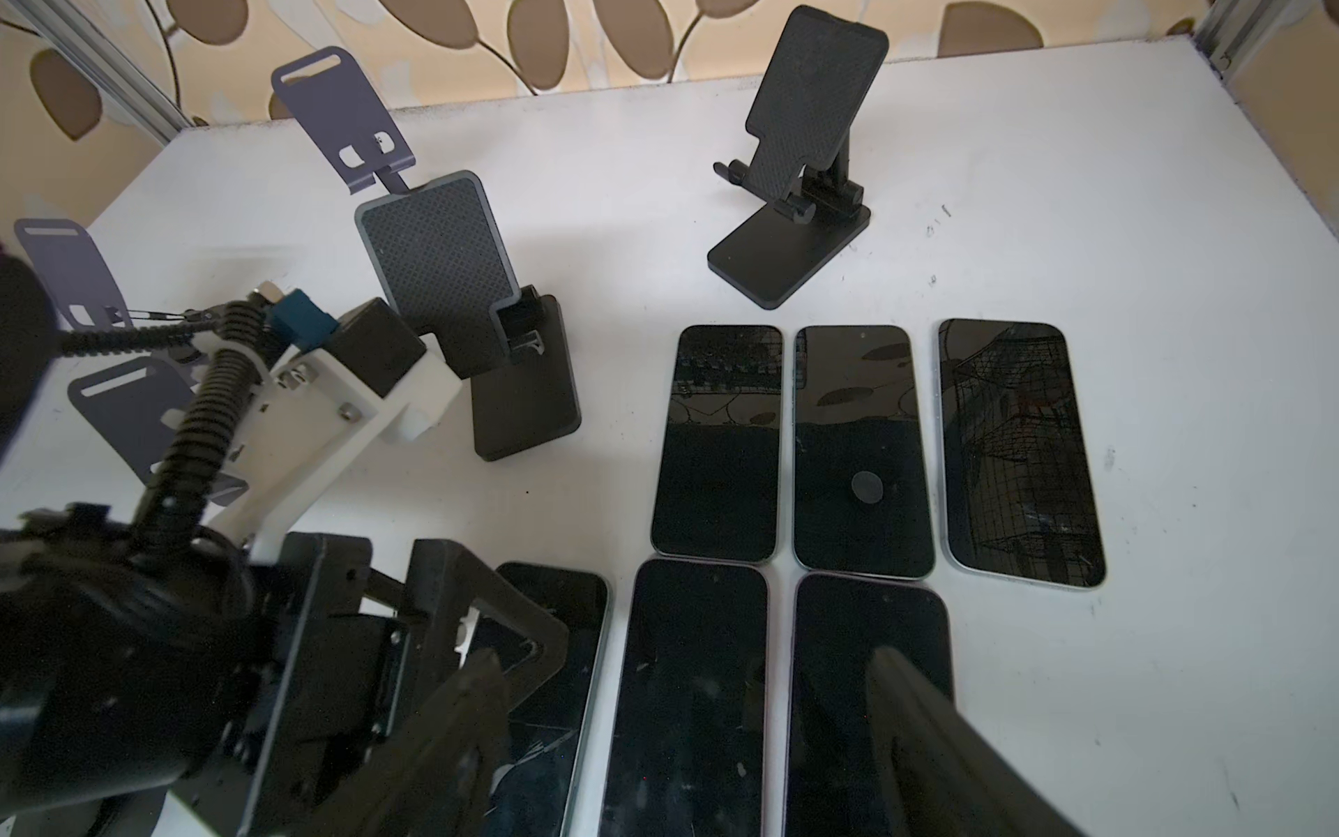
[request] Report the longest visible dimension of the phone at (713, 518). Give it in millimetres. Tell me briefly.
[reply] Tip to tip, the phone at (713, 518) measures about 144 mm.
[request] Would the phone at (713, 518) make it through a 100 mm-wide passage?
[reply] yes
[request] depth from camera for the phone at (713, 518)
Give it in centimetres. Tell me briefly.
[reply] Seen from the camera, the phone at (713, 518) lies at a depth of 26.3 cm.
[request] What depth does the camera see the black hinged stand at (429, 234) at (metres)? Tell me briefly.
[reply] In this image, the depth of the black hinged stand at (429, 234) is roughly 0.251 m.
